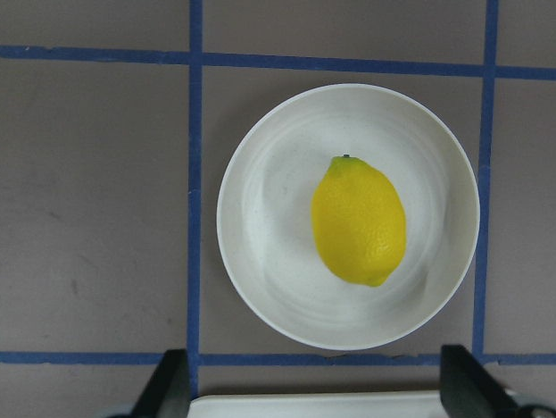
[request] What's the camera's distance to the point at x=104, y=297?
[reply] about 33.3cm
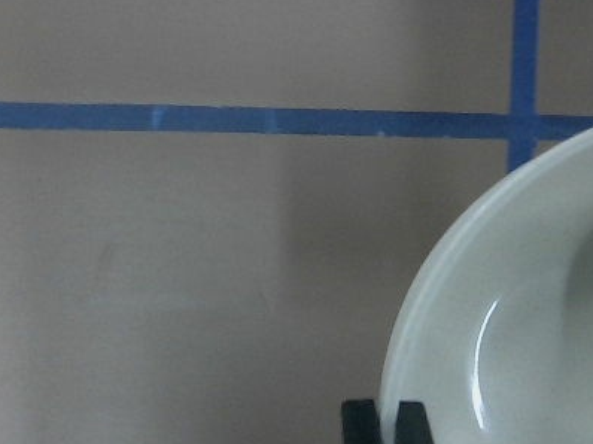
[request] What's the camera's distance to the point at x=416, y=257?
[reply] about 26.4cm
